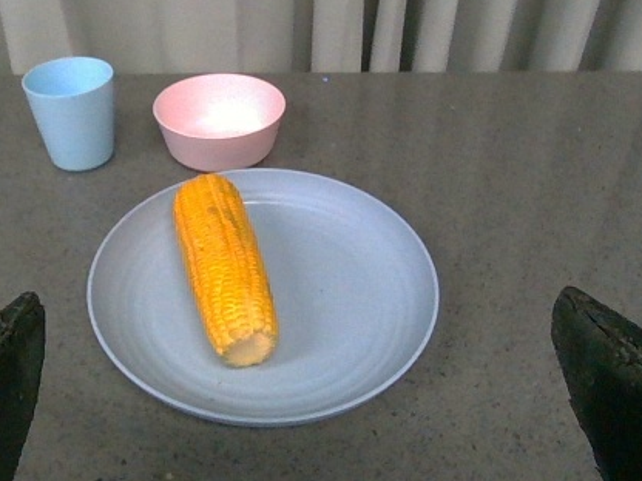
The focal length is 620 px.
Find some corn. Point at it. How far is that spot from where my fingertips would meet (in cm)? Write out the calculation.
Where the fingertips would meet: at (294, 307), depth ≈ 10.0 cm
Corn: at (219, 247), depth ≈ 38.2 cm
Ahead = object depth − fingertip depth = 38.2 − 10.0 = 28.2 cm
Right of the fingertips ≈ -2.4 cm
Down from the fingertips ≈ 2.6 cm
Total distance = √(ahead² + right² + down²) = √(28.2² + (-2.4)² + 2.6²) = 28.4 cm
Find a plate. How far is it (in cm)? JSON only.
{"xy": [354, 278], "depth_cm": 42.0}
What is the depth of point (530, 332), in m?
0.387
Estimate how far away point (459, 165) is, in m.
0.547
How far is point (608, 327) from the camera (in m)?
0.086
